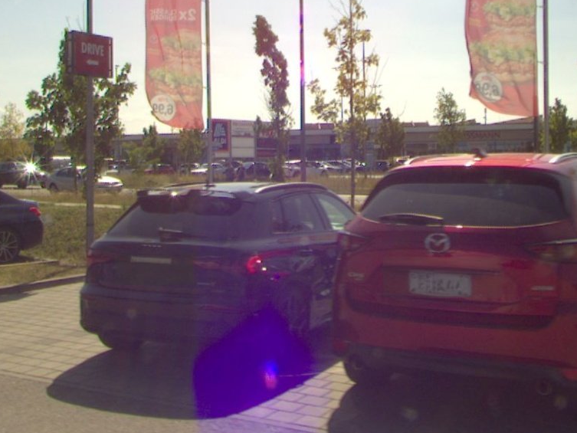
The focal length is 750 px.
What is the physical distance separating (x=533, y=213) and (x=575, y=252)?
1.09 ft

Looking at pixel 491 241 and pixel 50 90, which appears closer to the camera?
pixel 491 241

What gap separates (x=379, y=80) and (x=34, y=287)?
7.78 meters

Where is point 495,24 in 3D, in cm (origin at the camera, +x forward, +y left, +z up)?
(1397, -388, 346)

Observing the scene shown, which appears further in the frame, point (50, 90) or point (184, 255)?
point (50, 90)

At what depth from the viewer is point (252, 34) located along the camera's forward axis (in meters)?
25.8

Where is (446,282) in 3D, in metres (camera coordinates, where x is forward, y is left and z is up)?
(4.47, -0.93, -0.37)

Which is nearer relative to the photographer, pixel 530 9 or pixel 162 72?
pixel 530 9

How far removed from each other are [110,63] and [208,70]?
499 centimetres

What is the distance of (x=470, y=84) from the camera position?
1382cm

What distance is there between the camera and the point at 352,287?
4.78 metres

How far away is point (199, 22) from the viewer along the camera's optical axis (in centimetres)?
1736

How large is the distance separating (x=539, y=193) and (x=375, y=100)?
10519 mm

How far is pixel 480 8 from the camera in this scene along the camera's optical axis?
14.1m

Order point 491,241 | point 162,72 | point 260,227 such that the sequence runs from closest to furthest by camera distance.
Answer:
1. point 491,241
2. point 260,227
3. point 162,72

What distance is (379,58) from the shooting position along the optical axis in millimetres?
14789

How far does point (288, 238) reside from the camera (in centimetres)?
605

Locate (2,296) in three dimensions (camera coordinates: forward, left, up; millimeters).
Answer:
(9454, 3582, -957)

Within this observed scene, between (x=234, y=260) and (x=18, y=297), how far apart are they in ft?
16.1

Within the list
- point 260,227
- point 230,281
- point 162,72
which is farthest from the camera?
point 162,72

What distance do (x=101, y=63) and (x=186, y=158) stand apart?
1841 inches

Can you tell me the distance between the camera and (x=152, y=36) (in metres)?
17.3

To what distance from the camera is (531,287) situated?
4.22m
